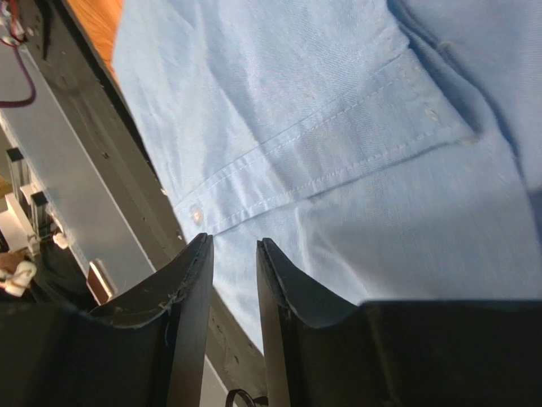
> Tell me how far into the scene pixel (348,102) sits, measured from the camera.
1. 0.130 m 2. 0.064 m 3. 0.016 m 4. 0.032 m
1.
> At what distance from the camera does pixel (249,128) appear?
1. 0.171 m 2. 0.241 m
1.
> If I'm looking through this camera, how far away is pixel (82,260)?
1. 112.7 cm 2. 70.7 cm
2.
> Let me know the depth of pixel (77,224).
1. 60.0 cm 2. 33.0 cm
1.
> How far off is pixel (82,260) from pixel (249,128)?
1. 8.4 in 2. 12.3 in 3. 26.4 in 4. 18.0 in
3.
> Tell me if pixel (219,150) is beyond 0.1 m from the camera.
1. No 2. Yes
2.
